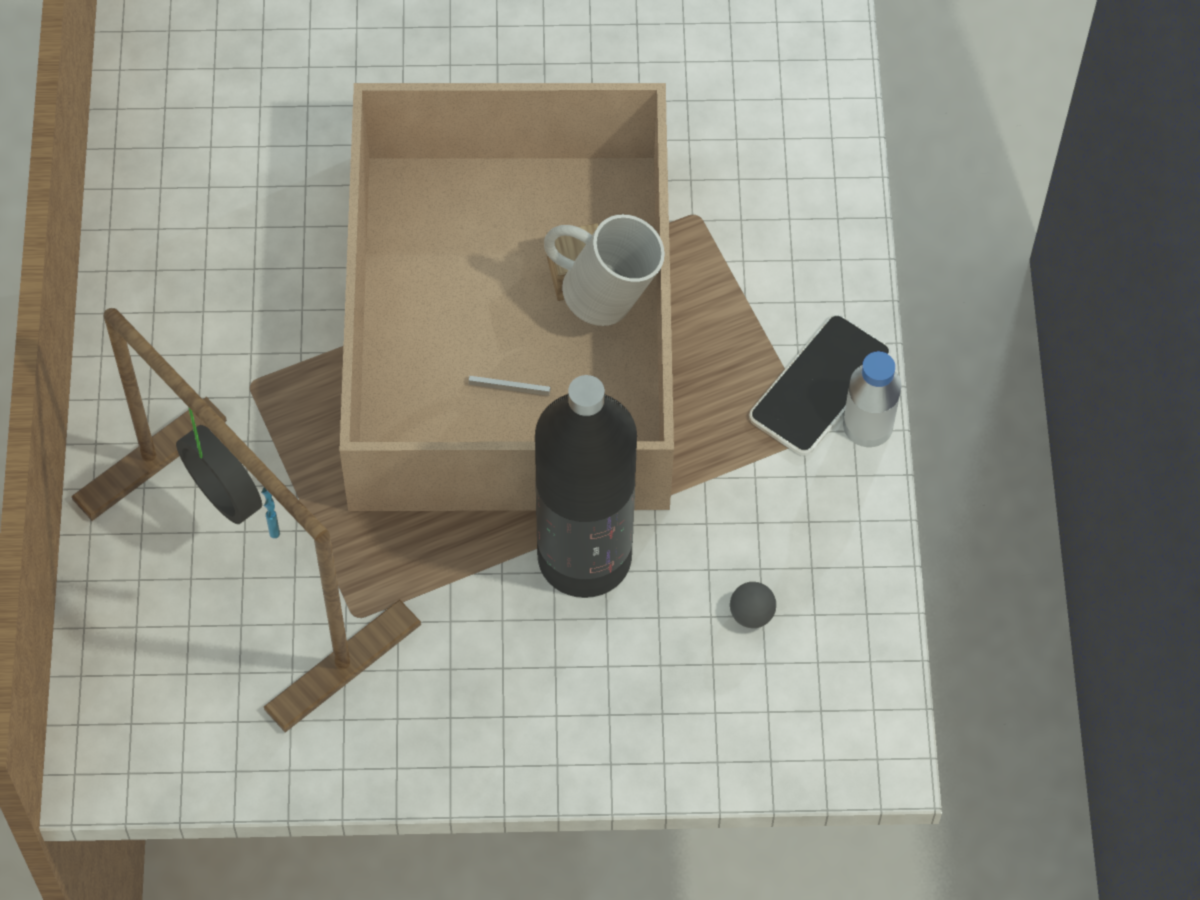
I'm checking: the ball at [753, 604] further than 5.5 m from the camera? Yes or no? No.
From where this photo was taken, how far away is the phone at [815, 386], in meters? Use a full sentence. From where the picture was taken, the phone at [815, 386] is about 2.81 m away.
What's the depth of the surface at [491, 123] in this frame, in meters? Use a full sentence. The estimated depth of the surface at [491, 123] from the camera is 2.89 m.
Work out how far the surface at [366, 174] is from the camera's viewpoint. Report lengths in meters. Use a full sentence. Along the camera's viewing axis, the surface at [366, 174] is 2.89 m out.
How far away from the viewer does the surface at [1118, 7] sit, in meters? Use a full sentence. The photo places the surface at [1118, 7] at a depth of 3.07 m.
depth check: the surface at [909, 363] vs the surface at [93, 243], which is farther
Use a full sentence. Of the surface at [909, 363] and the surface at [93, 243], the one with the larger depth is the surface at [909, 363].
